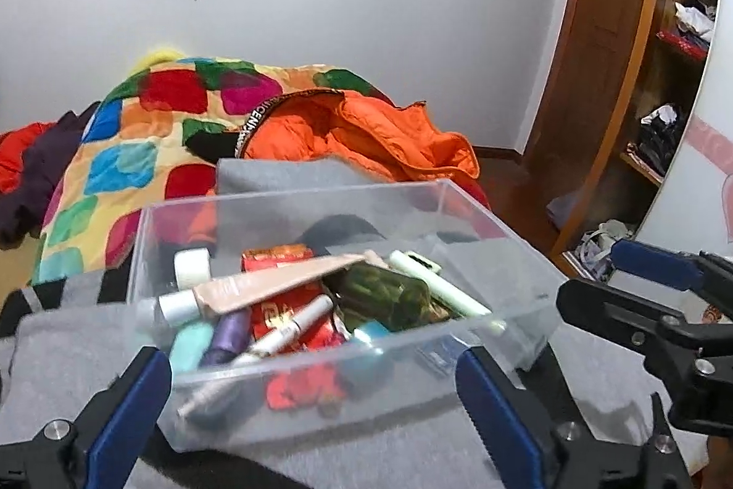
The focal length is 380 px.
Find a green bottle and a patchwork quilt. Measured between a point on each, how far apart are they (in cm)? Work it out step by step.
Green bottle: at (391, 297), depth ≈ 22.6 cm
Patchwork quilt: at (127, 155), depth ≈ 60.7 cm
Difference across the image ≈ 42.8 cm
Depth difference = 60.7 - 22.6 = 38.1 cm
Straight-line distance = sqrt(difference across the image^2 + depth difference^2) = sqrt(42.8^2 + 38.1^2) = 57.3 cm
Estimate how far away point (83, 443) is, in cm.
6.3
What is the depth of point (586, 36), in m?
1.515
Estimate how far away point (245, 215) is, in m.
0.281
